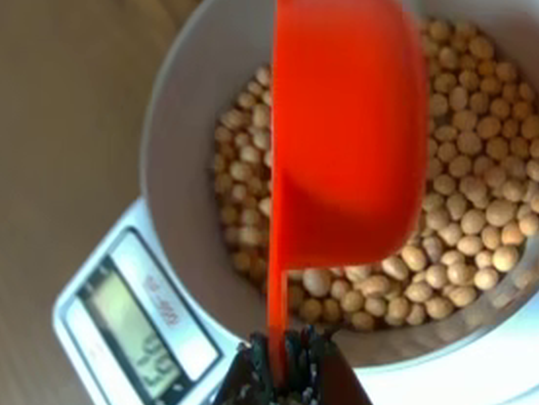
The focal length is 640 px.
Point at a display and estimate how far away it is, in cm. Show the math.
Location: (124, 319)
Endpoints: (101, 281), (166, 388)
Span in pixels = sqrt((166 - 101)**2 + (388 - 281)**2) = 125 px
Physical span ~ 5.2 cm
Depth = focal length * physical span / span in pixels = 640 * 5.2 / 125 = 26.6 cm
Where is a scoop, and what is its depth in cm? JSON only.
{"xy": [348, 89], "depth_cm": 11.9}
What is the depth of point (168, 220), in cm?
17.9
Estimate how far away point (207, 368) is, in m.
0.23
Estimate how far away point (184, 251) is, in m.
0.18
